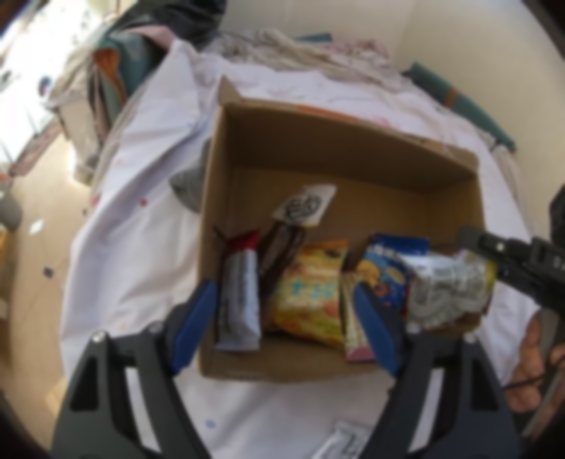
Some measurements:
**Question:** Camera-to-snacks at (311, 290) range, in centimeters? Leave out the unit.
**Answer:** 16.6

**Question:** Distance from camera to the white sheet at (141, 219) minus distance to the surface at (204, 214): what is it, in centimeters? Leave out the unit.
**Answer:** 11.1

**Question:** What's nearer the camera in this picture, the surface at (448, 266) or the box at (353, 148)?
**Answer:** surface at (448, 266)

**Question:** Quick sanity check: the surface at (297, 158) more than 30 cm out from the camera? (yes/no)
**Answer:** No

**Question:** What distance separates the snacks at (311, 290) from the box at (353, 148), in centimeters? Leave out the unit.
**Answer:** 12.8

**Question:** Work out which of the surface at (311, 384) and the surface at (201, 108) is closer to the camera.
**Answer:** surface at (311, 384)

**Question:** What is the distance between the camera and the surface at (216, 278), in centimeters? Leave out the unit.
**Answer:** 16.0

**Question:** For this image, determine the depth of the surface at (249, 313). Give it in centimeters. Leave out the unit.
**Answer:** 14.5

